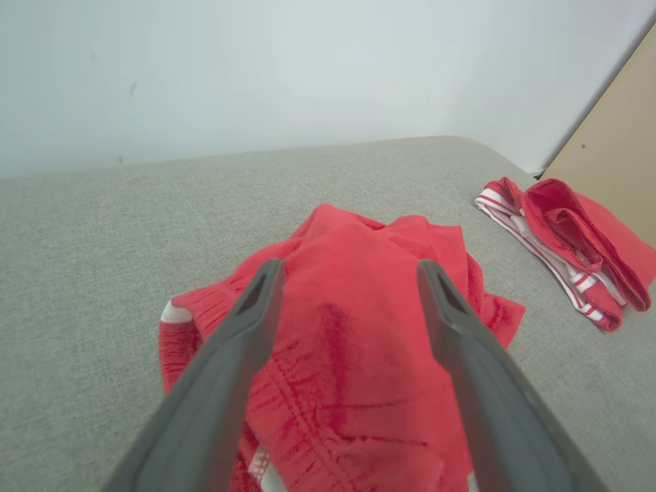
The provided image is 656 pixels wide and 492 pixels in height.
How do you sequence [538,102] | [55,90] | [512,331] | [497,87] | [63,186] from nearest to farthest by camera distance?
1. [512,331]
2. [63,186]
3. [55,90]
4. [497,87]
5. [538,102]

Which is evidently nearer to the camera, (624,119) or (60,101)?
(60,101)

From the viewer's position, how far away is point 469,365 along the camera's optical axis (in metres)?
0.069

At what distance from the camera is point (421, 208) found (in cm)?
33.0

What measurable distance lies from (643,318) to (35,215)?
528 millimetres

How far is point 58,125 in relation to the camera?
14.71 inches

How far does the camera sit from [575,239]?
301 mm

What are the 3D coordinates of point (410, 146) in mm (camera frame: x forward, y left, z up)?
(458, -114, 138)

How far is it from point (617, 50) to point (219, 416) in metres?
1.287

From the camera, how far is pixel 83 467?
0.423ft

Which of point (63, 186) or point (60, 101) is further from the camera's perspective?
point (60, 101)

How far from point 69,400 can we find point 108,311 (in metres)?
0.048

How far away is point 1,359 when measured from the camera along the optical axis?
0.488 feet

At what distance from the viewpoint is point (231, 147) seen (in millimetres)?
506

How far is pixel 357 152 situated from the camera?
400 mm

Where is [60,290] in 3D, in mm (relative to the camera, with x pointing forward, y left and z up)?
(180, 147, -25)

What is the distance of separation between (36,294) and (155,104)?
317 mm
